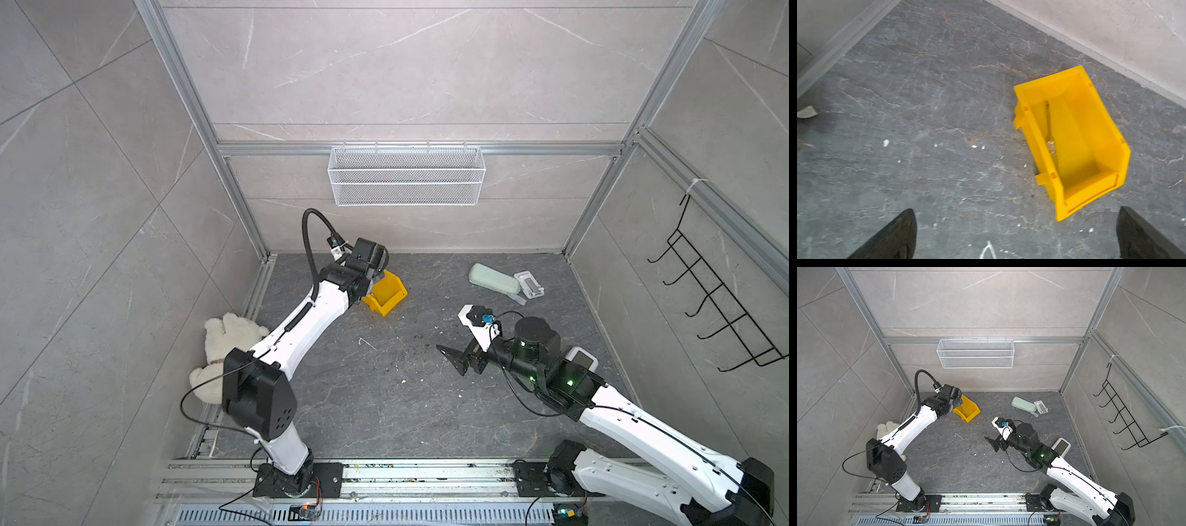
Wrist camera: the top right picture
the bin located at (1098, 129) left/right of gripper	right
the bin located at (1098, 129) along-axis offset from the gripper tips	8.0 inches
